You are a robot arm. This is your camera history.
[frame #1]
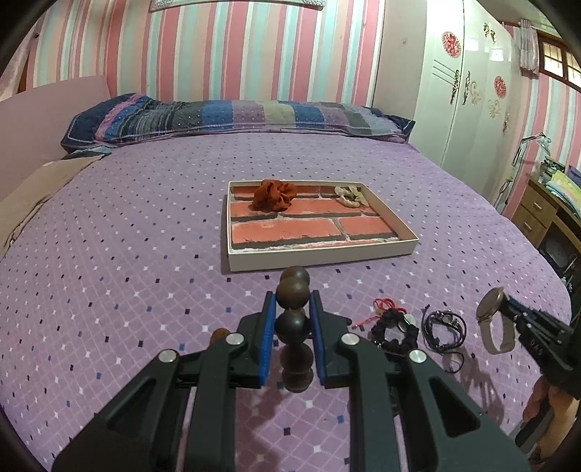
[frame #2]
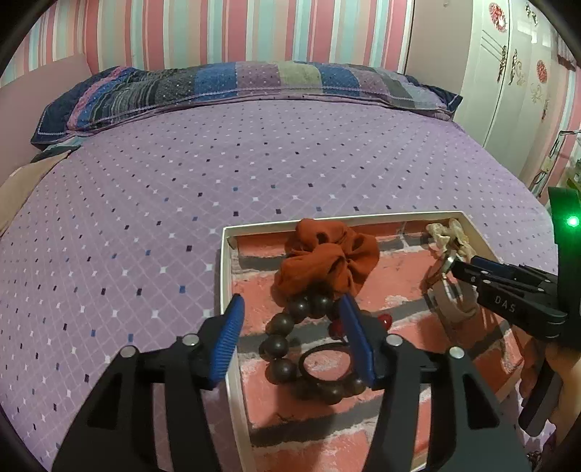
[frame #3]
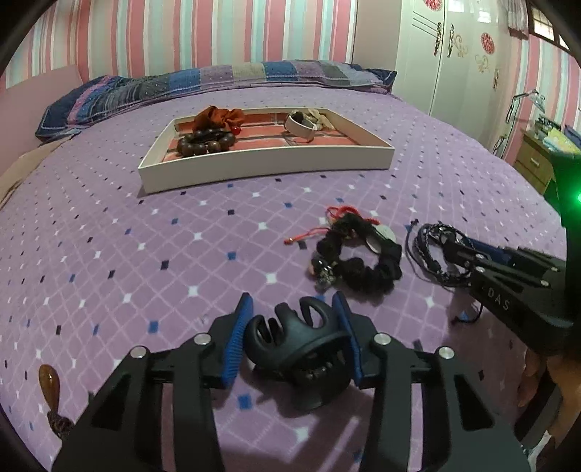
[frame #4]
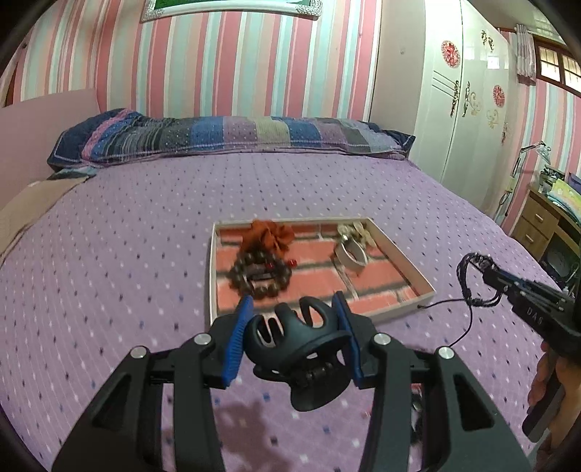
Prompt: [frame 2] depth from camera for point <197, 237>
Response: approx. 23.8cm

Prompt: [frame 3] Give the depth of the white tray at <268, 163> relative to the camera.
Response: approx. 23.9cm

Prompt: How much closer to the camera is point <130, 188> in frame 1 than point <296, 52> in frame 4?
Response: 73.5cm

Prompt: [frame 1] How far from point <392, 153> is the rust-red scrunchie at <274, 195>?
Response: approx. 82.5cm

